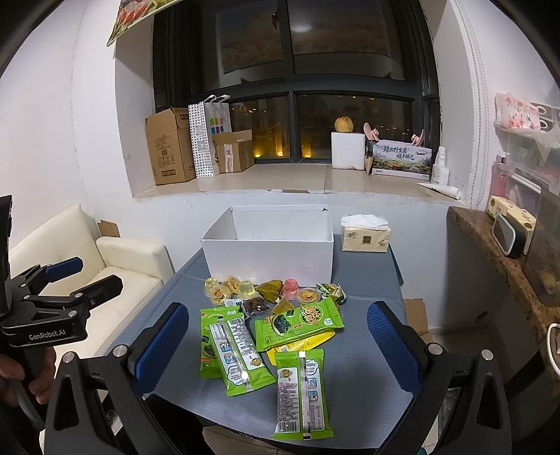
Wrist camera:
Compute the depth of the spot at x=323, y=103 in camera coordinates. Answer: It's 38.7 inches away.
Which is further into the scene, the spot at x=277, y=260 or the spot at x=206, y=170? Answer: The spot at x=206, y=170, it's more distant.
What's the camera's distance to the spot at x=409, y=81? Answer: Somewhere near 29.2 inches.
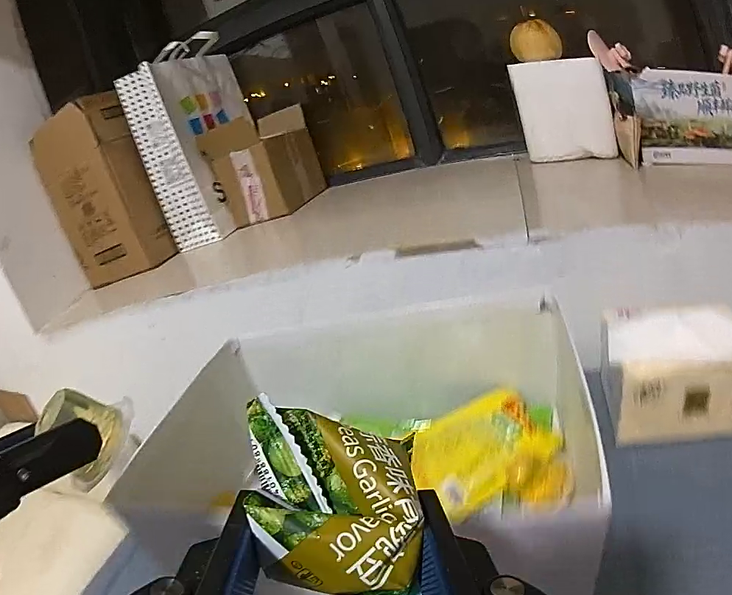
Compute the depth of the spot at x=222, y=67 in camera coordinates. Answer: It's 36.6 inches away.
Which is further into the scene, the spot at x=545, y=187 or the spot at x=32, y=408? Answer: The spot at x=32, y=408, it's more distant.
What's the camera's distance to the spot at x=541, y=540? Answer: Somewhere near 6.2 inches.
